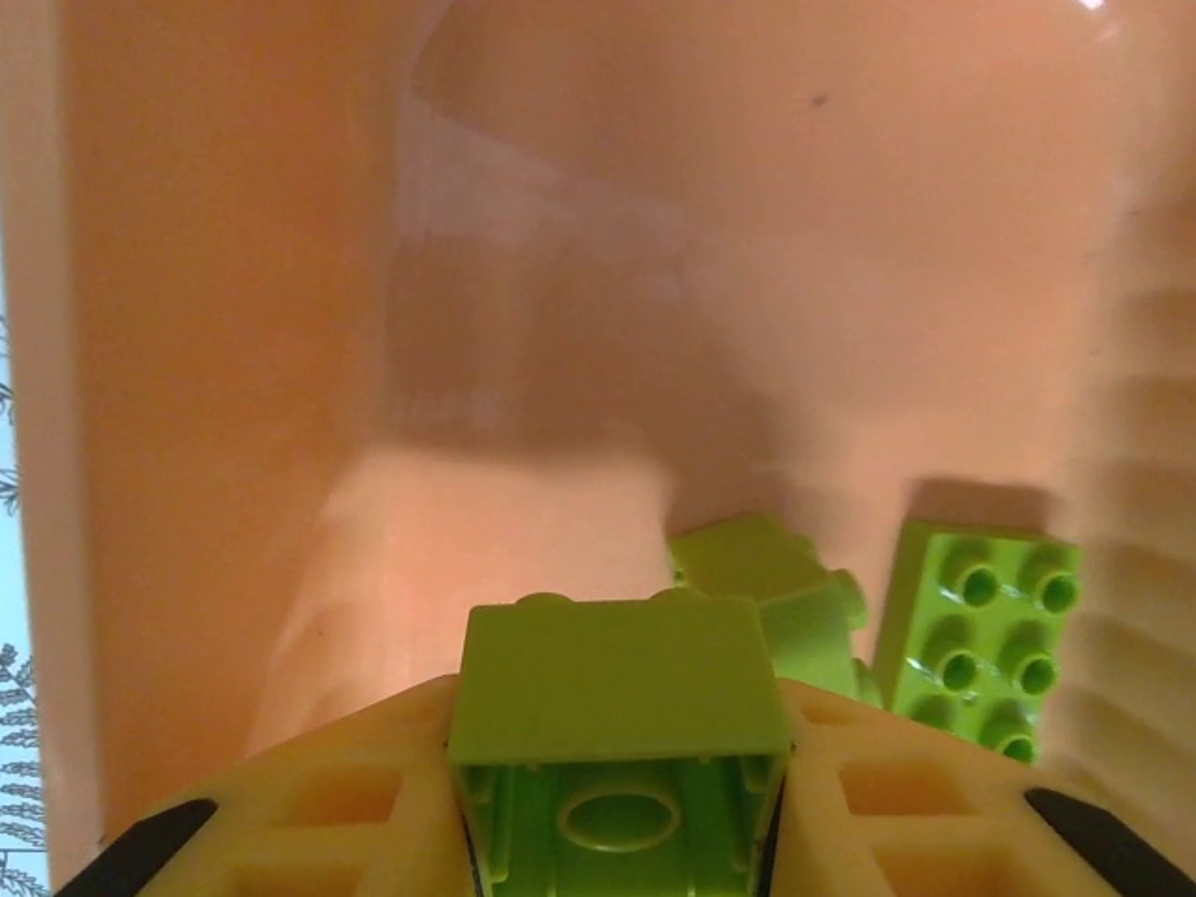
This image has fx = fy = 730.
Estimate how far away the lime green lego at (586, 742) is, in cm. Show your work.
True span ≈ 3.1 cm
Edge pixels: (449, 742), (791, 742)
Span in the image = 791 - 449 = 342 px
Depth = focal length * true span / span in the image = 730 * 3.1 / 342 = 6.6 cm
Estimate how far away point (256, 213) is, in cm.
9.2
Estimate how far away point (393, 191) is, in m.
0.113
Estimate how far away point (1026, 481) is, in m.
0.135
